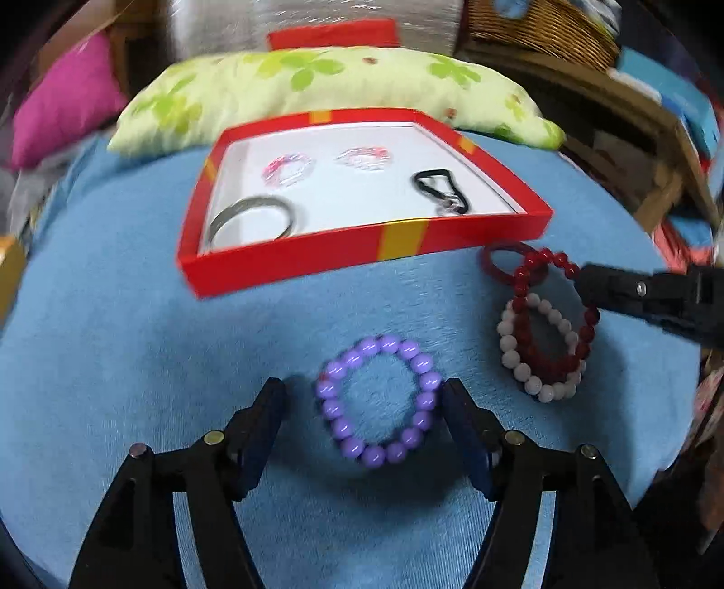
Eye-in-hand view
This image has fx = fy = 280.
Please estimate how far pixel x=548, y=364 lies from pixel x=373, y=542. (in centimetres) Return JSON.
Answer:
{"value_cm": 12}
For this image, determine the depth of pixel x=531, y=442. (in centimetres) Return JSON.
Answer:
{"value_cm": 7}
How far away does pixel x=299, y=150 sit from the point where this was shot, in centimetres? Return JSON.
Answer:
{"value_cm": 26}
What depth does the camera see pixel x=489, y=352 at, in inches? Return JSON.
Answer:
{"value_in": 5}
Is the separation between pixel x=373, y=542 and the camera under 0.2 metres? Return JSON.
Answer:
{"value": true}
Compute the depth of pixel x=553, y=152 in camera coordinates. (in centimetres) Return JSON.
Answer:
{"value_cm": 42}
